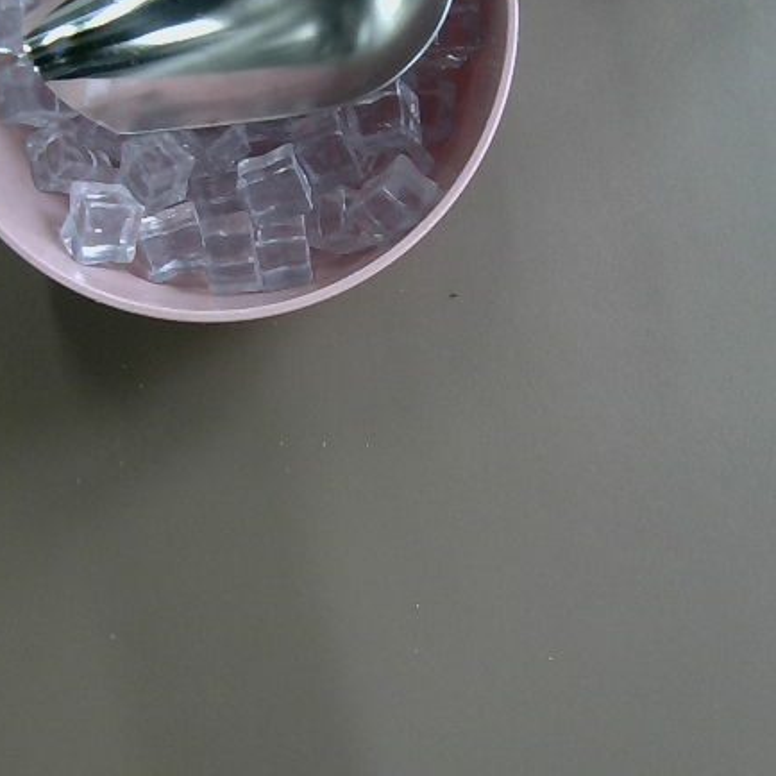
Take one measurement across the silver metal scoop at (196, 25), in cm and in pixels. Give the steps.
Physical size ≈ 14.1 cm
Endpoints: (27, 25), (438, 25)
Apparent size = 438 − 27 = 411 px
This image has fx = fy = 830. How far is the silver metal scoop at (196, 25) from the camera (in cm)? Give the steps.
Depth = focal length × physical size / apparent size = 830 × 14.1 / 411 = 28.5 cm
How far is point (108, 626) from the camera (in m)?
0.353
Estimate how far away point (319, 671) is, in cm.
34.7
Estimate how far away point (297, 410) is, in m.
0.354
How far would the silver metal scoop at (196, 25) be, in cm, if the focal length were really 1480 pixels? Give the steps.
Depth = focal length × physical size / apparent size = 1480 × 14.1 / 411 = 50.8 cm
